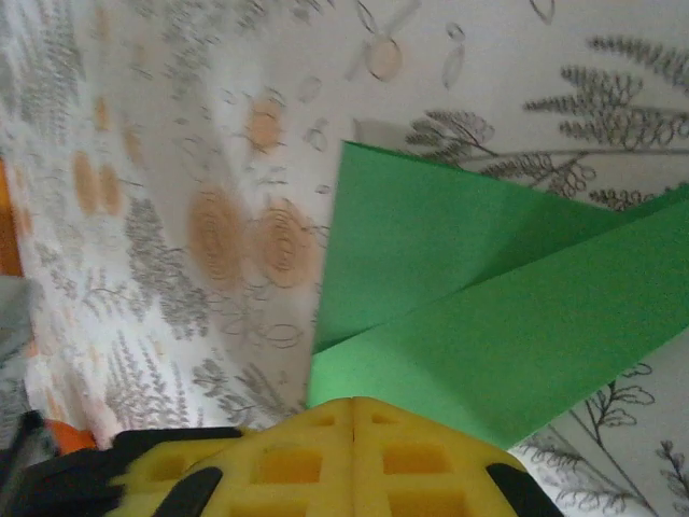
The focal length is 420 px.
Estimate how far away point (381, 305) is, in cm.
11.0
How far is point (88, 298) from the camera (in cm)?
29.2
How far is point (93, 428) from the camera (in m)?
0.352
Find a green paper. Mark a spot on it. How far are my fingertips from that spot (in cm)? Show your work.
Where the fingertips would meet: at (353, 418), depth ≈ 9.3 cm
Green paper: at (496, 358), depth ≈ 8.9 cm
Ahead = object depth − fingertip depth = 8.9 − 9.3 = -0.4 cm
Right of the fingertips ≈ 3.0 cm
Down from the fingertips ≈ -1.4 cm
Straight-line distance = √(ahead² + right² + down²) = √((-0.4)² + 3.0² + (-1.4)²) = 3.3 cm
